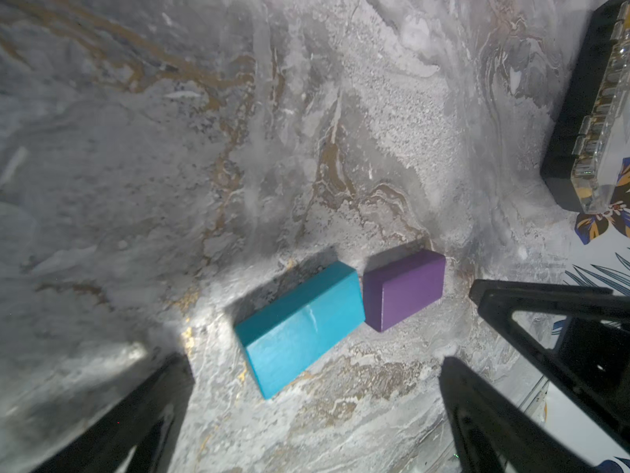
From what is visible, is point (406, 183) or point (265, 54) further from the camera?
point (406, 183)

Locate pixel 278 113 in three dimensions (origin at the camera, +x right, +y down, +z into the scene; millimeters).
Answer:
(-15, -46, 104)

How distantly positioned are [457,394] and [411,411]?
16.1cm

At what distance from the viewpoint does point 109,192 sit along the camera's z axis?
80 mm

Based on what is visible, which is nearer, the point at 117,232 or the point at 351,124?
the point at 117,232

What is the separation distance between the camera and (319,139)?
11.7cm

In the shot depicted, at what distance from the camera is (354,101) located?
0.124 m

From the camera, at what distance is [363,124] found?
13.0cm

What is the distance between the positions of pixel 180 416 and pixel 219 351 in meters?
0.024

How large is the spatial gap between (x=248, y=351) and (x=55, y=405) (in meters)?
0.059

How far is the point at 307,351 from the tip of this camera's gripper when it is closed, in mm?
22

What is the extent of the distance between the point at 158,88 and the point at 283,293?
0.287 ft

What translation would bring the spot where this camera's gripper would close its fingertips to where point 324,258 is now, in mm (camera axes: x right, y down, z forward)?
(5, -36, 37)

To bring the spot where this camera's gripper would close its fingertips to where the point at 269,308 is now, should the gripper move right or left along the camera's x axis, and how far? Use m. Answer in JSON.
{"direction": "left", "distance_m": 0.020}

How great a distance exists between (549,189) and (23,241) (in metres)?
0.420

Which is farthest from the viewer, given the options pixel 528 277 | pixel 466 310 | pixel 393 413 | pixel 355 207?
pixel 528 277

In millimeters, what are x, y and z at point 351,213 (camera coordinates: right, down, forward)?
(19, -12, 138)

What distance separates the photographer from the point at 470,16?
0.526 feet

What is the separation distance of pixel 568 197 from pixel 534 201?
0.157ft

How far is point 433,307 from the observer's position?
208 millimetres

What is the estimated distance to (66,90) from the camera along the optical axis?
0.070 meters

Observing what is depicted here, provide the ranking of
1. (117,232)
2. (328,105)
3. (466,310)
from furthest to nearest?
(466,310), (328,105), (117,232)

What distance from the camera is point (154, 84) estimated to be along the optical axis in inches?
3.15

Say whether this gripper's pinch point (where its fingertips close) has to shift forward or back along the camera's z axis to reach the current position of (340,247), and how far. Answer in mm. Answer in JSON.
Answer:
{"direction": "forward", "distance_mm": 41}

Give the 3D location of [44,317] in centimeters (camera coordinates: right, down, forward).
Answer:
(-7.9, 2.2, 7.8)

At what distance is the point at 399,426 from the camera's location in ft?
0.706

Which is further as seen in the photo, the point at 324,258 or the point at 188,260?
the point at 324,258
